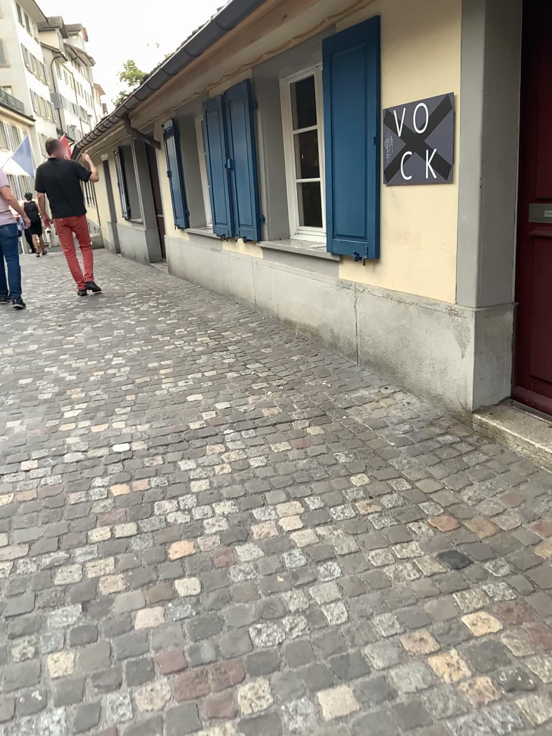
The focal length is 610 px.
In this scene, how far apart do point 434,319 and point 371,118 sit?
118 centimetres

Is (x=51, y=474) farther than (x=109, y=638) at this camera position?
Yes

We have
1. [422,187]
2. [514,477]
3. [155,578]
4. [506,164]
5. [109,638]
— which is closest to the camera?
[109,638]

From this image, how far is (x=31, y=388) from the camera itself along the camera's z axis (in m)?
4.02

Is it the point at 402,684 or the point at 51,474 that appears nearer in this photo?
the point at 402,684

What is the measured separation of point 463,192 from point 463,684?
78.6 inches

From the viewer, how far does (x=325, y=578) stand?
2.07m

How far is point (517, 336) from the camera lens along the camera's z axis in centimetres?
295

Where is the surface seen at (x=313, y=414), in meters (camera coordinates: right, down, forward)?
(0.19, 0.26, 3.28)

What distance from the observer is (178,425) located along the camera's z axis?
3256mm

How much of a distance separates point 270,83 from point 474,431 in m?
3.15

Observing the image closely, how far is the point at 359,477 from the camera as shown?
2.66 metres

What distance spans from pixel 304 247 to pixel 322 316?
20.9 inches

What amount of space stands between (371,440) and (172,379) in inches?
60.2

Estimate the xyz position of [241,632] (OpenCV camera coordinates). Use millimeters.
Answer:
(-108, 808, 1860)

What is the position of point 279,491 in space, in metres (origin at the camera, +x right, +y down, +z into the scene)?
(0.01, 0.53, 2.59)

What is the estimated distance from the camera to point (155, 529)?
7.82 feet

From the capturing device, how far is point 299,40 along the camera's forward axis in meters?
3.94

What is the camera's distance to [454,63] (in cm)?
268

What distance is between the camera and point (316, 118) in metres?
3.94

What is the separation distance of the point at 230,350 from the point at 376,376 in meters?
1.22

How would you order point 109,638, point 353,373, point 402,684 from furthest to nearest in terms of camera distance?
point 353,373, point 109,638, point 402,684

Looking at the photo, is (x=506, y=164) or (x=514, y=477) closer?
(x=514, y=477)
